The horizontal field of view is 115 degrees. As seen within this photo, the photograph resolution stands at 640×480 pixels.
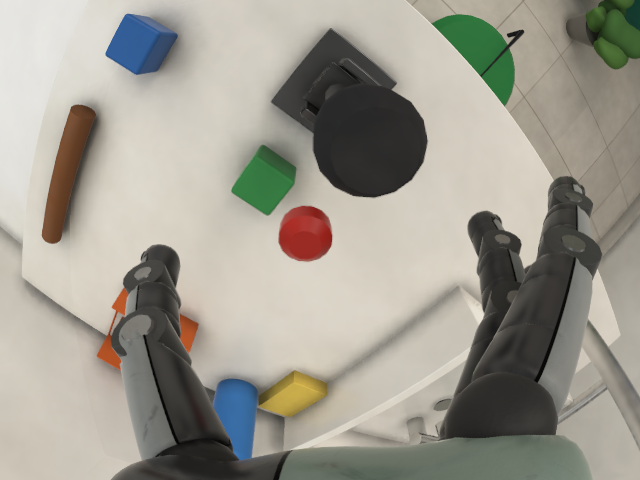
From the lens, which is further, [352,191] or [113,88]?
[113,88]

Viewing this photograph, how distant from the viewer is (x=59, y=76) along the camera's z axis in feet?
0.90

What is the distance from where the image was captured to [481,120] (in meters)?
0.33

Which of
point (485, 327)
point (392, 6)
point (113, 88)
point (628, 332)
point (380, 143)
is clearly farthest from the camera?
point (628, 332)

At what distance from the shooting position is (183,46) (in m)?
0.28

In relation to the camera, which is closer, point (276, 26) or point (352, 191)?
point (352, 191)

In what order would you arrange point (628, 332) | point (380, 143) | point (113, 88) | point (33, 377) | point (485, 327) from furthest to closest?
1. point (628, 332)
2. point (33, 377)
3. point (113, 88)
4. point (380, 143)
5. point (485, 327)

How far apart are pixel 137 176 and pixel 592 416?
215.9 cm

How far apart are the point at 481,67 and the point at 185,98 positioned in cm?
92.9

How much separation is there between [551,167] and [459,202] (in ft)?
4.60

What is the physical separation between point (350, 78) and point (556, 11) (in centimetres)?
151.5

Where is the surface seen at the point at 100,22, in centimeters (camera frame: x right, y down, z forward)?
(-25.6, -25.4, 24.7)

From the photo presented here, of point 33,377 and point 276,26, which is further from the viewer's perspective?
point 33,377

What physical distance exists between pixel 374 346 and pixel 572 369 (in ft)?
1.72

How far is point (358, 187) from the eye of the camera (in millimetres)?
112

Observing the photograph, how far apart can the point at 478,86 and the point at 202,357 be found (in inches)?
24.30

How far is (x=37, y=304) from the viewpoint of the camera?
457 mm

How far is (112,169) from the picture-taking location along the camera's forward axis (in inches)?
13.70

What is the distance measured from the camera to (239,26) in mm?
272

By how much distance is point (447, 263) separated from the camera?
43.9 centimetres

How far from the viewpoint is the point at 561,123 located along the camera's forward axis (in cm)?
118.0

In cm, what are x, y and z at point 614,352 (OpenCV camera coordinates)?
(168.2, 64.3, 118.0)

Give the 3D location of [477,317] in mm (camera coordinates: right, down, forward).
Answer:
(225, 110, 407)
